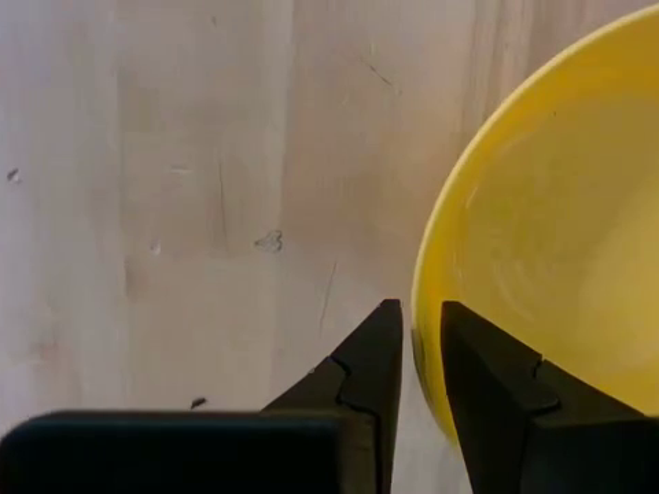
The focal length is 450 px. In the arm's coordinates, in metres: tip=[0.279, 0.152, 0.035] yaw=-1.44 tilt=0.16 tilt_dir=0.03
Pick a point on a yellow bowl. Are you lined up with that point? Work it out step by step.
Yellow bowl: at (622, 238)
Where the gripper would land: (415, 297)
Error right in the picture ≈ 0.062 m
Error up in the picture ≈ 0.019 m
Picture right, in the arm's axes = (cos(yaw), sin(yaw)) = (cos(-1.44), sin(-1.44)) = (0.130, -0.991)
Picture up, in the arm's axes = (-sin(yaw), cos(yaw)) = (0.991, 0.130)
Move = error right × picture right + error up × picture up = 0.062 × (0.130, -0.991) + 0.019 × (0.991, 0.130) = (0.027, -0.059) m
Goal = tip + move = (0.279, 0.152) + (0.027, -0.059) = (0.306, 0.093) m
Distance to move = √(0.027² + (-0.059)²) = 0.065 m
Lined up (within 0.02 m)? 0.065 ≥ 0.02, so no
